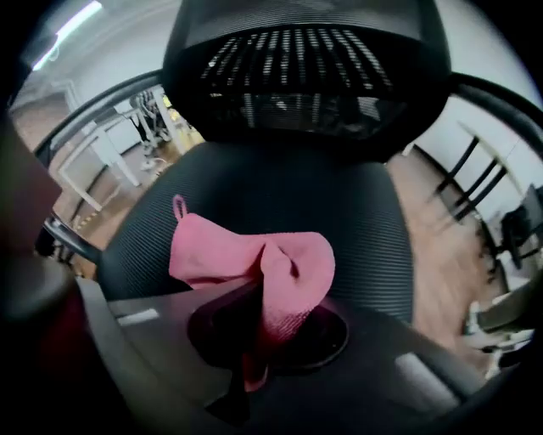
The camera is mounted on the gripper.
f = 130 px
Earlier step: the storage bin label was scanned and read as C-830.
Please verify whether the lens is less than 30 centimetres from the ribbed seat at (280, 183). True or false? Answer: true
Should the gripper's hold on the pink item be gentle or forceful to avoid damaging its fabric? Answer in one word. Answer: Gentle
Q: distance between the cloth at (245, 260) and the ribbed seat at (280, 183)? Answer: about 11.9 centimetres
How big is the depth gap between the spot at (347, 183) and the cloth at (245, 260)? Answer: about 7.3 centimetres
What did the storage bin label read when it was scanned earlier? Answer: C-830
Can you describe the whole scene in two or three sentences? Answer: A pink cloth with a small hanging loop lies crumpled on a black office chair, with the gripper right in front of it. Behind the chair is a room with a wooden-toned floor, pale walls and white tables. A bright strip light shines overhead at the upper left.
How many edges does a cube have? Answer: A cube has twelve edges.
